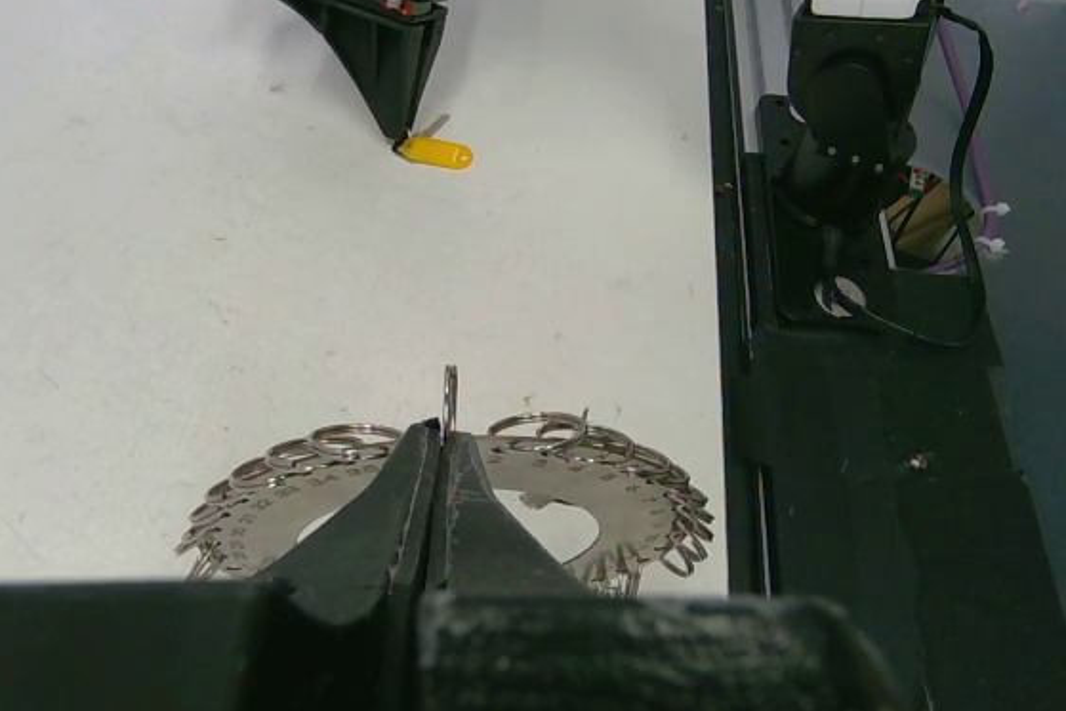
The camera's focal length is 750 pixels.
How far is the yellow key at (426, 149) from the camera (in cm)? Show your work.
Real size ≈ 5.0 cm
Edges: (401, 144), (471, 160)
Size in the image = √((471 − 401)² + (160 − 144)²) = 72 px
Depth = focal length × real size / size in the image = 750 × 5.0 / 72 = 52.1 cm
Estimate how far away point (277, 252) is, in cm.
47.2
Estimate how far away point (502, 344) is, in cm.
43.6
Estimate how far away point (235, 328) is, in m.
0.442
